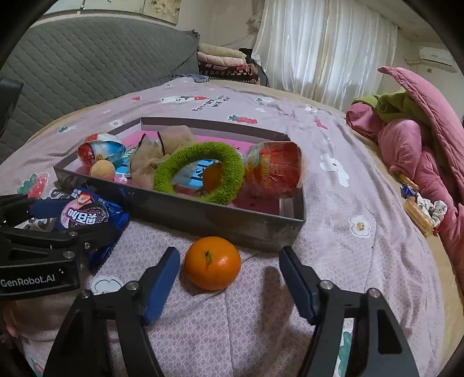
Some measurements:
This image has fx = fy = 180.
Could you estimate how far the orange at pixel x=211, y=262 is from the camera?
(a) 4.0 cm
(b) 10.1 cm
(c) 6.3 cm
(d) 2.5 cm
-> b
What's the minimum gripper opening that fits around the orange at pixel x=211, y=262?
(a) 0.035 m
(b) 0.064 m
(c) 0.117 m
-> a
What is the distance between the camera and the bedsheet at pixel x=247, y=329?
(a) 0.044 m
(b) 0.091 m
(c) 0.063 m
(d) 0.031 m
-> b
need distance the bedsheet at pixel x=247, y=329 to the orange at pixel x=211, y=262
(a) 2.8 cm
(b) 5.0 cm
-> b
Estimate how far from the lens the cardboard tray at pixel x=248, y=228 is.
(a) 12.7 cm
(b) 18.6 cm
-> a
